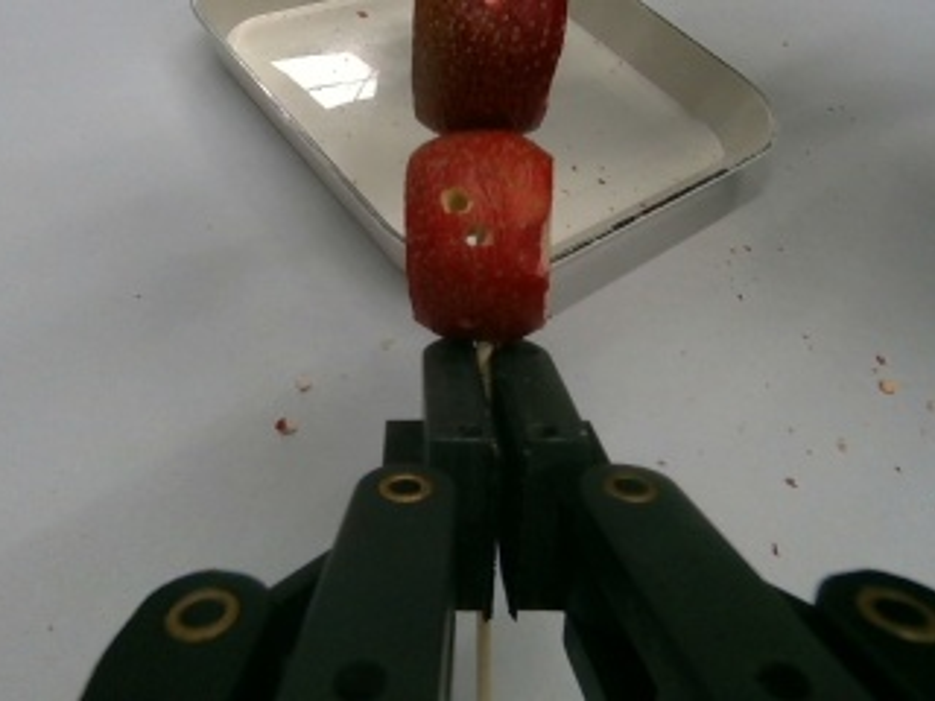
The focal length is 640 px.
Q1. How wide is the cored fruit near (477, 170) from the gripper's point of view?
A1. I'd estimate 19 millimetres.

Q2. Work out how far the tray near (658, 124) is from the camera's viewpoint.
A2. Somewhere near 218 millimetres.

Q3. What's the span of the cored fruit near (477, 170) along its longest direction?
A3. I'd put the cored fruit near (477, 170) at 29 millimetres.

Q4. What is the distance between the camera and the cored fruit near (477, 170)?
A4. Looks like 86 millimetres.

